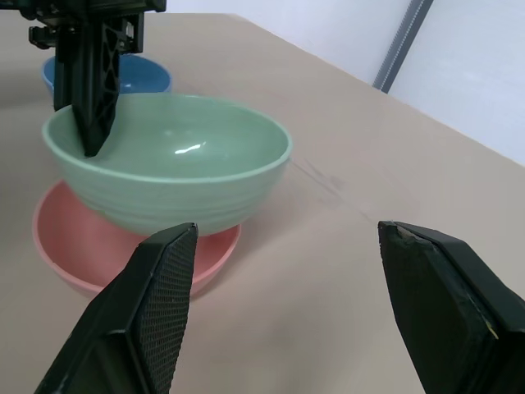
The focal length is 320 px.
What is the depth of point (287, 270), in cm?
27.4
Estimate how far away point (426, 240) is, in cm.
7.6
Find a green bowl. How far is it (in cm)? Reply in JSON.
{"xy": [181, 159], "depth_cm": 25.3}
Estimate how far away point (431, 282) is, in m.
0.07
